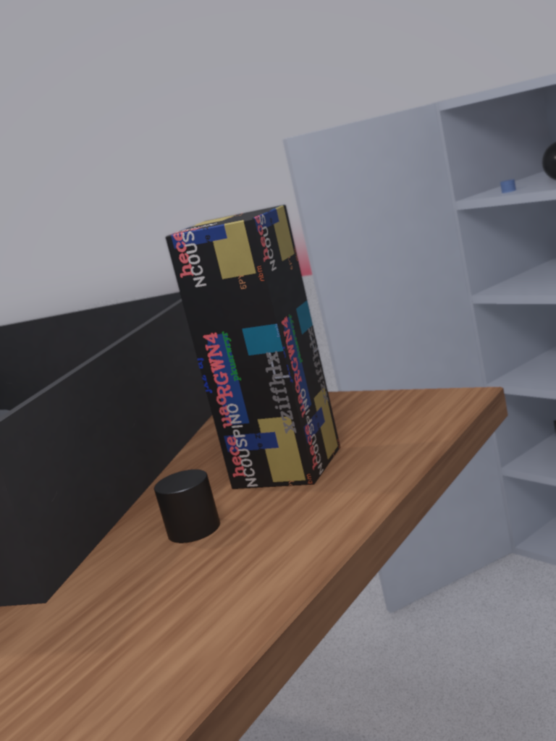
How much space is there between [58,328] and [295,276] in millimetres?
391

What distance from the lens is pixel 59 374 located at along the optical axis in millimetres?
937

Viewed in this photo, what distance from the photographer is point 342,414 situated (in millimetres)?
752

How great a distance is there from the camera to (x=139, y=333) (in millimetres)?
713

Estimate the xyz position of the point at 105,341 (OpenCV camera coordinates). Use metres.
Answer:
(-0.189, -0.032, 0.910)

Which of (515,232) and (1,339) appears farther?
(515,232)

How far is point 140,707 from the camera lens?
40.5 cm

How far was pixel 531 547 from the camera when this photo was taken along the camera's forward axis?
5.501ft

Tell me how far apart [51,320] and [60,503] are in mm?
396

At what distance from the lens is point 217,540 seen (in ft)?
1.843

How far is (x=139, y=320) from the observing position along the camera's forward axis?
2.926 feet

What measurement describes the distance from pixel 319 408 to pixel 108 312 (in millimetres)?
348

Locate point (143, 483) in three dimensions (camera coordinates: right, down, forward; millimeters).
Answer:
(-110, 93, 681)

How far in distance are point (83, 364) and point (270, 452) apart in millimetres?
155

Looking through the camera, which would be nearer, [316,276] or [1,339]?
[1,339]

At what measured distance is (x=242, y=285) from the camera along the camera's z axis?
1.908 ft

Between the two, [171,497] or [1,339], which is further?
[1,339]
